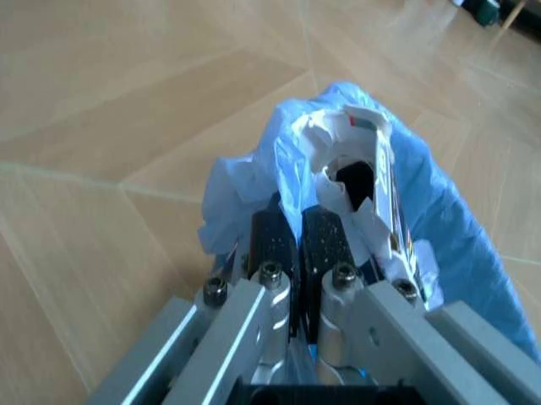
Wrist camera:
* **depth of the surface at (x=501, y=149):** 928 millimeters.
* **camera depth of the surface at (x=453, y=73):** 1105 millimeters.
* **additional distance the surface at (x=409, y=85) beyond the surface at (x=62, y=349):** 607 millimeters.
* **viewer distance to the surface at (x=528, y=294):** 632 millimeters.
* **the surface at (x=71, y=340) camera range:** 327 millimeters.
